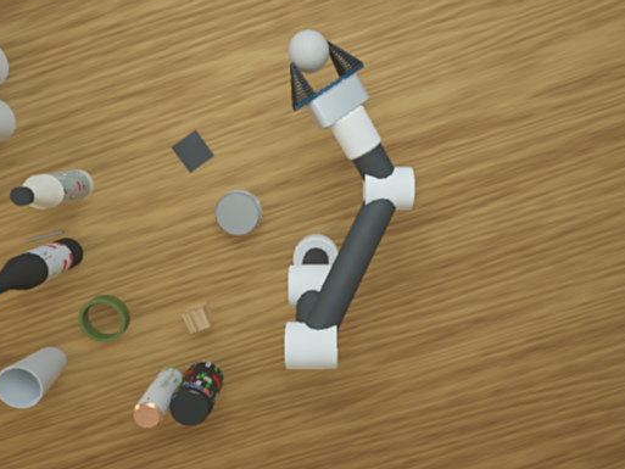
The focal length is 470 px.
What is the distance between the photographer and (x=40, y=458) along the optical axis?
3.425 ft

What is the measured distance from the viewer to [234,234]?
885 millimetres

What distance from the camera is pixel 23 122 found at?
0.892m

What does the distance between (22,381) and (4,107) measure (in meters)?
0.520

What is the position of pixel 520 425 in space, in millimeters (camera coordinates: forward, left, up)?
(988, -454, -417)

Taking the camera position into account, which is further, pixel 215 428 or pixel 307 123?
pixel 215 428

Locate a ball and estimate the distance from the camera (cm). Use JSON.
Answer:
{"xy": [308, 51], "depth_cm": 62.7}

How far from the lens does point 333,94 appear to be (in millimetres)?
654

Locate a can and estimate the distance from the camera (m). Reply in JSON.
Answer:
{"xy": [238, 212], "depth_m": 0.876}

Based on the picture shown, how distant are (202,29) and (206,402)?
26.64 inches

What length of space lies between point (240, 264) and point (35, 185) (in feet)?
1.202

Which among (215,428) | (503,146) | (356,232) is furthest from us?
(215,428)

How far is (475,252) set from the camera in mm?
910

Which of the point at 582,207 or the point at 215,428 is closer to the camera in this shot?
the point at 582,207

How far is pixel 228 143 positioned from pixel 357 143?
0.313m

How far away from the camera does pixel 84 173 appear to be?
35.34 inches

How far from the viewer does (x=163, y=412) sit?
2.861ft

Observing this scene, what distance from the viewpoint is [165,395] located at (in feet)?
2.944

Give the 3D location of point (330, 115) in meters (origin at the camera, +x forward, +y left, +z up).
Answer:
(0.656, -0.026, 0.168)

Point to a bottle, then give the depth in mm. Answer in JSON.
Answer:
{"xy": [31, 268], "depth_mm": 792}
